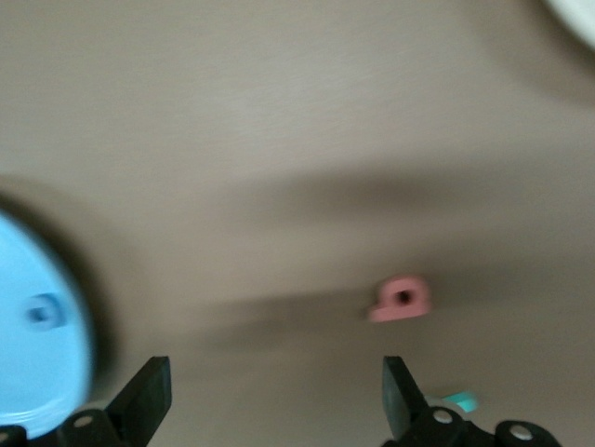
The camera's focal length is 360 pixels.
Question: From where the fingers are now, what move reaches the blue plate @ (33, 368)? Give all three directions. A rough figure will do.
Answer: left 18 centimeters, down 4 centimeters, forward 8 centimeters

